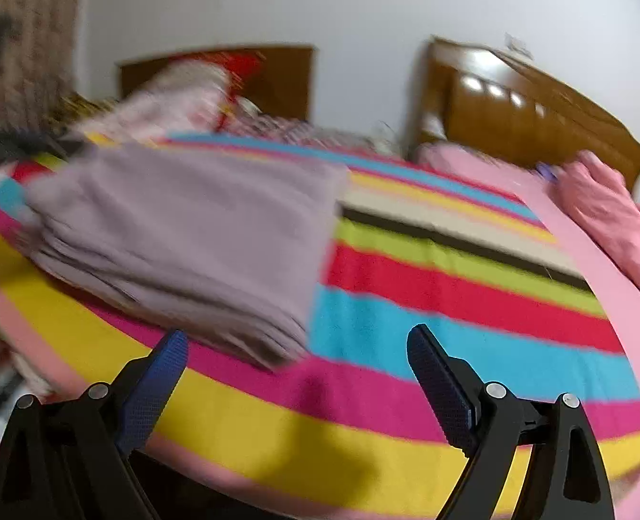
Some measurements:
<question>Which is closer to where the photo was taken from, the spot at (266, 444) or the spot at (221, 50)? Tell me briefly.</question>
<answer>The spot at (266, 444), by the look of it.</answer>
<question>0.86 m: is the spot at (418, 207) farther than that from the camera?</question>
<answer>no</answer>
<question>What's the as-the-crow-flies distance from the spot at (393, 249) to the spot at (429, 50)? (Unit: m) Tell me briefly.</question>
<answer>Straight line: 1.52 m.</answer>
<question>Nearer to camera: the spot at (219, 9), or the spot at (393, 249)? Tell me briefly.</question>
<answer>The nearer one is the spot at (393, 249).</answer>
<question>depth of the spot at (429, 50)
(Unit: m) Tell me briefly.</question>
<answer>It's 1.19 m away.</answer>
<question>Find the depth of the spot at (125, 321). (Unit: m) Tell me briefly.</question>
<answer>About 0.17 m from the camera.</answer>
